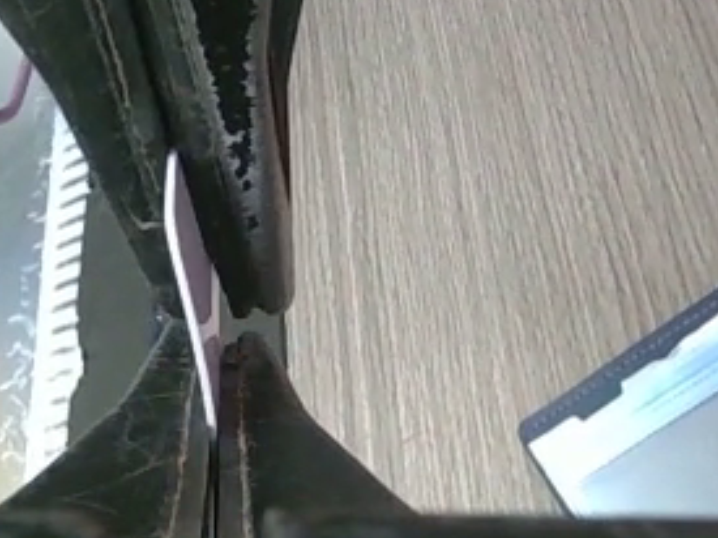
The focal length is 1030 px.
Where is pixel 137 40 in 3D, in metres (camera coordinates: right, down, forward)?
(-0.020, -0.021, 0.090)

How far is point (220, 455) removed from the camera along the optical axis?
0.095m

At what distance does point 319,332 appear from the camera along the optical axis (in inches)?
14.72

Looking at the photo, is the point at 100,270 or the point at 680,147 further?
the point at 100,270

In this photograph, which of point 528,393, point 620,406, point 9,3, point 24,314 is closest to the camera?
point 9,3

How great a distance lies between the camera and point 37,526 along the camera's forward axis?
35mm

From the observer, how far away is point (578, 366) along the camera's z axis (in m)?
0.322

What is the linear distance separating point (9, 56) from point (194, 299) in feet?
1.601

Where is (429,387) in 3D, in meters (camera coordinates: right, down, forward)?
(0.022, 0.039, 0.344)

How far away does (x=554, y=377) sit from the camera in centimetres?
32.4

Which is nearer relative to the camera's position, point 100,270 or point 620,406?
point 620,406

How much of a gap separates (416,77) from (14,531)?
0.376 meters

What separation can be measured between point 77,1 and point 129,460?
0.041 m

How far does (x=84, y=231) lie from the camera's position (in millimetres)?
454

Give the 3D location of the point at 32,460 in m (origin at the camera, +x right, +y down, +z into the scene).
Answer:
(-0.135, 0.080, 0.415)

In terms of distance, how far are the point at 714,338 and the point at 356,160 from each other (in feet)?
0.499

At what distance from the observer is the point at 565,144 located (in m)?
0.355

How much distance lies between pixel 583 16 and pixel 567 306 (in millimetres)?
110

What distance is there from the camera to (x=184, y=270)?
103 millimetres

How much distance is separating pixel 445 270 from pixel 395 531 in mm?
325

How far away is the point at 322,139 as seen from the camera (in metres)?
0.410

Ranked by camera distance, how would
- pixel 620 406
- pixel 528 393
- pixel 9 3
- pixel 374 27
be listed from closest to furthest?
pixel 9 3 < pixel 620 406 < pixel 528 393 < pixel 374 27

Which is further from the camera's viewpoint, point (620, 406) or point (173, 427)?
point (620, 406)
